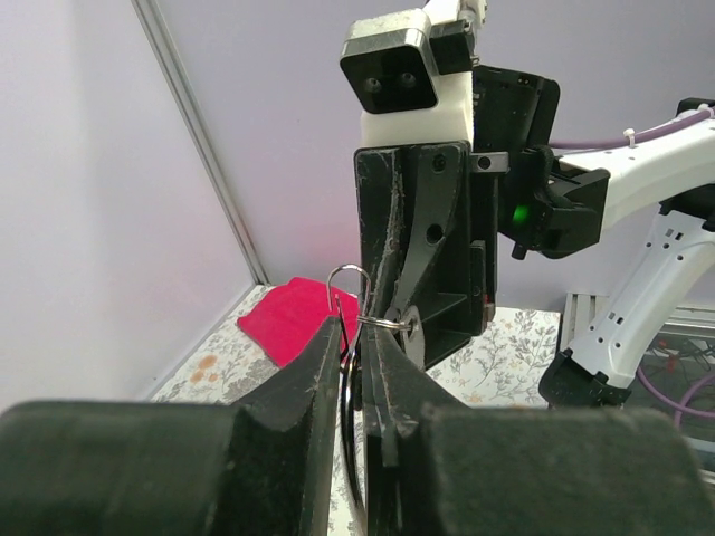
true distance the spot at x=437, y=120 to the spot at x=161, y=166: 80 cm
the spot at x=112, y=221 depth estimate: 79 cm
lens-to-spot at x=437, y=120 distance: 21 cm
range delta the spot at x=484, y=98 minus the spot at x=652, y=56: -31 cm
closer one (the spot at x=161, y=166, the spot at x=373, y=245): The spot at x=373, y=245
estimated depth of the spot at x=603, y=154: 35 cm
